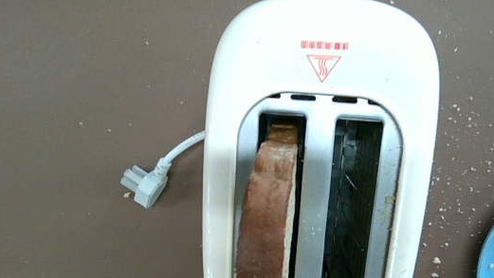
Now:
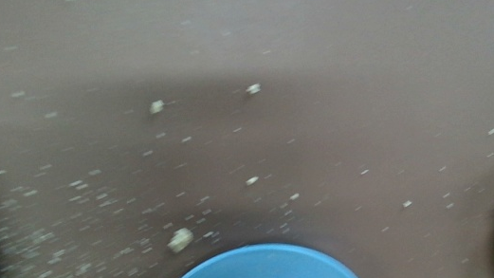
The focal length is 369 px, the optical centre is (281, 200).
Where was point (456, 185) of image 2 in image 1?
out of view
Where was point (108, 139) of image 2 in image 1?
[490, 72]
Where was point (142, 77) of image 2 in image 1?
out of view
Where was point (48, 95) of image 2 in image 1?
[459, 33]
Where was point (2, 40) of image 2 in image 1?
out of view
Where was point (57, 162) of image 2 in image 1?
[447, 87]
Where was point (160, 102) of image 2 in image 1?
out of view
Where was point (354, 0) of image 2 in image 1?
out of view
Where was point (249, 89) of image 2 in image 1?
out of view
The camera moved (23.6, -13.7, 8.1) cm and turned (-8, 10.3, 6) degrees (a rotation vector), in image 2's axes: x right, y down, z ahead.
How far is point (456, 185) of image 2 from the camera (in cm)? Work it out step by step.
In image 1: out of view, so can't triangulate
Depth by eye ≈ 32.2 cm
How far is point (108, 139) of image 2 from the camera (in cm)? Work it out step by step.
In image 1: (490, 72)
Lens distortion: small
Without the rotation = (490, 72) rotated by (8, -10.3, -6) degrees = (403, 6)
Disparity in x = 403 - 108 = 295 px
Pixels from centre = 403 - 281 = 122 px
Depth = (focal length × move right - pixels from centre × move ahead) / disparity = (369 × 23.6 - 122 × 8.1) / 295 = (8708.4 - 988.2) / 295 = 7720.2 / 295 = 26.2 cm
